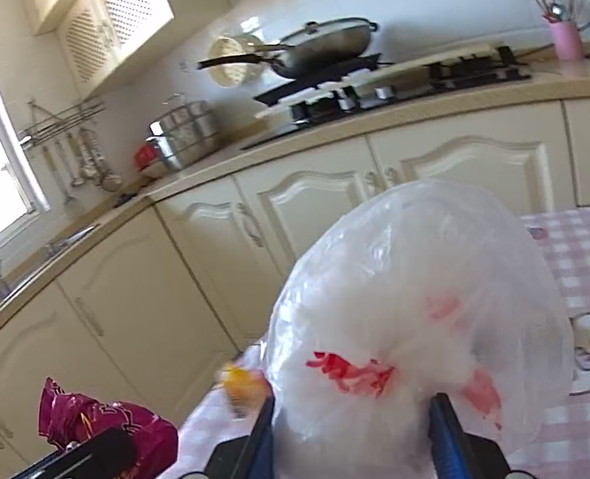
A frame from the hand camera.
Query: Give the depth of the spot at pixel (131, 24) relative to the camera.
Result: Around 1315 mm
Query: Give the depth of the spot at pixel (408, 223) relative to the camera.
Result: Around 118 mm
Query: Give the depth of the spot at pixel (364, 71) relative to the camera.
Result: Around 1107 mm
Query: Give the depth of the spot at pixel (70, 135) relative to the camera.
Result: Around 1624 mm
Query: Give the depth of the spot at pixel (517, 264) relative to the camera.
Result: Around 117 mm
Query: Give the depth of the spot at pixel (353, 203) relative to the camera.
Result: Around 939 mm
